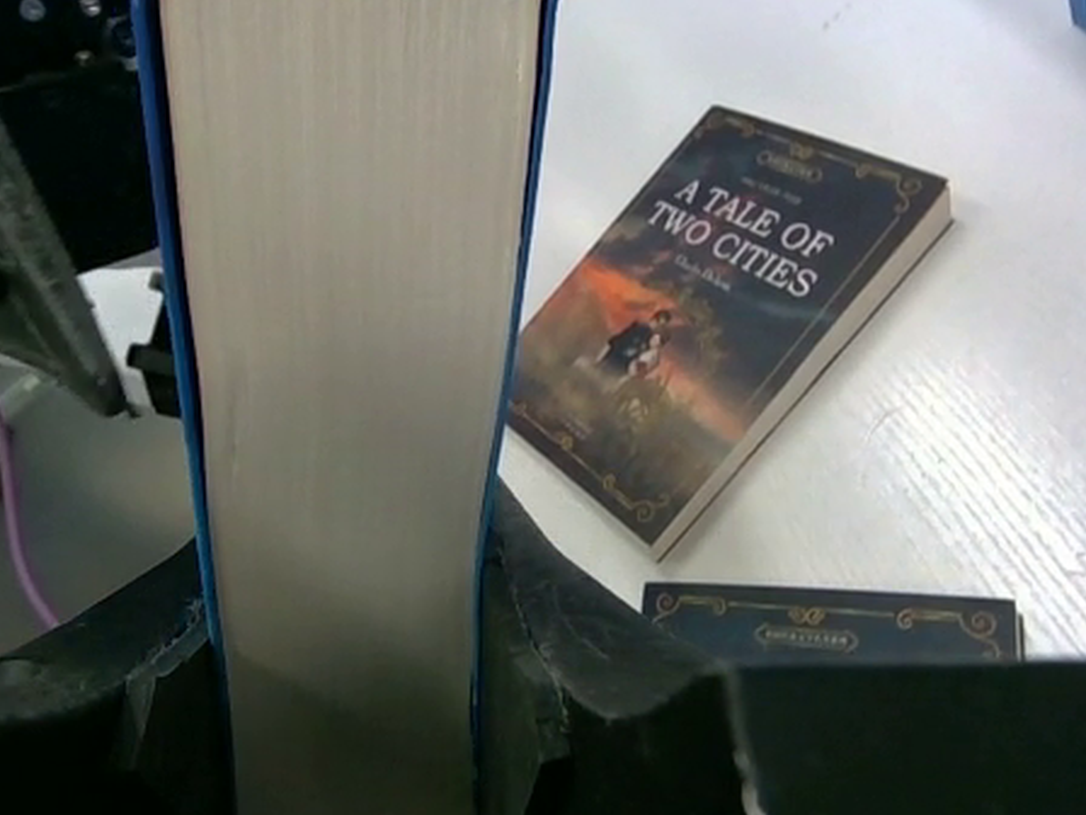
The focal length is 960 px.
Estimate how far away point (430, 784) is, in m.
0.10
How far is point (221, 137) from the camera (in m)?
0.07
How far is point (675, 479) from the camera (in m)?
0.43
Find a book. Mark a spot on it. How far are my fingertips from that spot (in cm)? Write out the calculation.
Where the fingertips would meet: pixel (377, 487), depth ~ 14.9 cm
Book: pixel (755, 253), depth ~ 45.9 cm
Forward = object depth - fingertip depth = 45.9 - 14.9 = 31.0 cm
Right of the fingertips ~ 17.1 cm
Down from the fingertips ~ -7.2 cm
Total distance = sqrt(forward**2 + right**2 + down**2) = sqrt(31.0**2 + 17.1**2 + (-7.2)**2) = 36.1 cm
